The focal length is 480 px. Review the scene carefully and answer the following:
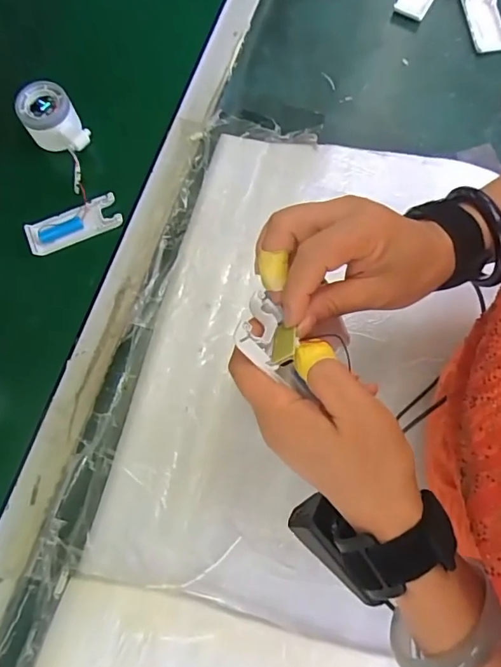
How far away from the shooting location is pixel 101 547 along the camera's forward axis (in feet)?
1.482

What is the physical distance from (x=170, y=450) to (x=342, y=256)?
0.995 feet

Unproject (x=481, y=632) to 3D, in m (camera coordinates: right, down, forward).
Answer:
(0.118, 0.152, 0.242)

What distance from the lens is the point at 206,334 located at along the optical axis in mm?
503

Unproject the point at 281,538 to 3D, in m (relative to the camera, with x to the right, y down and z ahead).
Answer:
(0.030, 0.198, 0.459)

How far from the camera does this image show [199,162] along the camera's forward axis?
1.826 ft

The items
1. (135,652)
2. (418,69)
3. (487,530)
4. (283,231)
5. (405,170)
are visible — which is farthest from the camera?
(418,69)

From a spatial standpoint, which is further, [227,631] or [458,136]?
[458,136]

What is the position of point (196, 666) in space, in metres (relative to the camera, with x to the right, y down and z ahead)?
(-0.047, 0.294, 0.419)

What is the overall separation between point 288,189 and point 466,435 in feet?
1.184

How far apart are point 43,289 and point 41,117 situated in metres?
0.195

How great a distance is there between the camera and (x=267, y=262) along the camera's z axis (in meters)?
0.273

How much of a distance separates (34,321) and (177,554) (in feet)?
0.946

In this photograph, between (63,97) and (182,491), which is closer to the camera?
(182,491)

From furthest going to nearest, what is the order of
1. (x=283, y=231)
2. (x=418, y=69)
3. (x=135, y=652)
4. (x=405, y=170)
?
(x=418, y=69) → (x=405, y=170) → (x=135, y=652) → (x=283, y=231)

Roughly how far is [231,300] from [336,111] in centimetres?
28.0

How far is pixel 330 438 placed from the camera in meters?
0.239

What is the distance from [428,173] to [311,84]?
18.9 centimetres

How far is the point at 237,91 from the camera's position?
591mm

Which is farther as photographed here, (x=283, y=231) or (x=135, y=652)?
(x=135, y=652)

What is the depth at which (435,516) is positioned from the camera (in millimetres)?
253

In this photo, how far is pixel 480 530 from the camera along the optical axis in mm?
232

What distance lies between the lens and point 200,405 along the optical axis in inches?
19.26
